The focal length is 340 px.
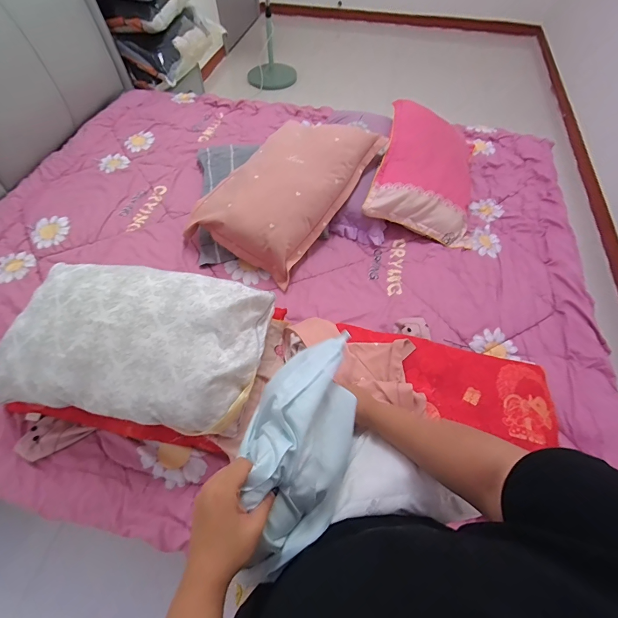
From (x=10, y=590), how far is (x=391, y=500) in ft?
4.30

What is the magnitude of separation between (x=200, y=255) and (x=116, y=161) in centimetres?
65.7

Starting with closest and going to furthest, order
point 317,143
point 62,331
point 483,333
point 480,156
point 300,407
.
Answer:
1. point 300,407
2. point 62,331
3. point 483,333
4. point 317,143
5. point 480,156

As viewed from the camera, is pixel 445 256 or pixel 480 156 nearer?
pixel 445 256

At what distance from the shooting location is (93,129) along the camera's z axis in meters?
1.49

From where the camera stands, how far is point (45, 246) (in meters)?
1.14

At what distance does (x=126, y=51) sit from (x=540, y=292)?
2097mm

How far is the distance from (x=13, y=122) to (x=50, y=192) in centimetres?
27.6

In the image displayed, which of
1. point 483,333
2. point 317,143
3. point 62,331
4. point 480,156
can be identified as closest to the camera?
point 62,331

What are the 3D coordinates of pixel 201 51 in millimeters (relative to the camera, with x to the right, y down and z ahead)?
(-623, -1500, 1962)

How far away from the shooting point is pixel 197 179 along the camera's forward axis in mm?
1342

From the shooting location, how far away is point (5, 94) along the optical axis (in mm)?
1223

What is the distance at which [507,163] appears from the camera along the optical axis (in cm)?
135.7

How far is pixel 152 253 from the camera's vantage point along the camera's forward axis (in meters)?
1.15

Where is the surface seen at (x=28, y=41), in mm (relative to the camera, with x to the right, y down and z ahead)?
(-1031, -981, 1238)

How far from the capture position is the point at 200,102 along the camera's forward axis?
161.2cm

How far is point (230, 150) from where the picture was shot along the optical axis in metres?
1.38

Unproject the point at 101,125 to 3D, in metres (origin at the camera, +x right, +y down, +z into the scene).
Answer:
(-0.924, -0.816, 1.499)

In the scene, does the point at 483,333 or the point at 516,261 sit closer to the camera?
the point at 483,333

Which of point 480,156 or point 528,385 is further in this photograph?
point 480,156

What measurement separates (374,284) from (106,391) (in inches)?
30.15

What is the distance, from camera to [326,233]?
1.17 metres

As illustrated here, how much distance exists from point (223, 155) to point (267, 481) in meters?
1.29
